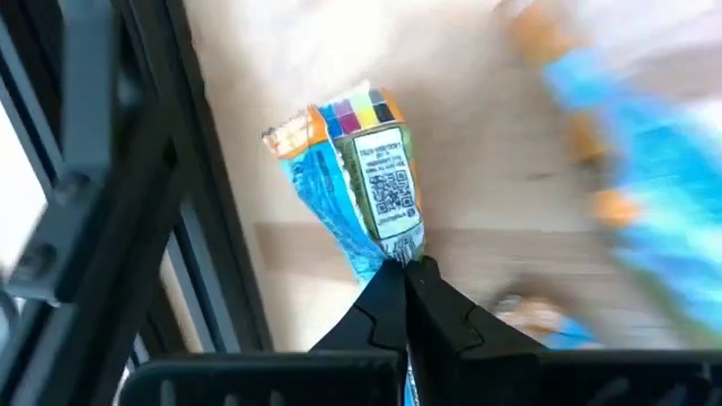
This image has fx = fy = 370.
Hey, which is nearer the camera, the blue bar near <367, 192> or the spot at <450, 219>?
the blue bar near <367, 192>
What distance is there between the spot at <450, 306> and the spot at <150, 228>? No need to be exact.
about 0.10 metres
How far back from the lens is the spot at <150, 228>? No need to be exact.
about 0.12 metres
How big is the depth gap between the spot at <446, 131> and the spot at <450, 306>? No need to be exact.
about 0.04 metres
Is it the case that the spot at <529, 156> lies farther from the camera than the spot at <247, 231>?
nope
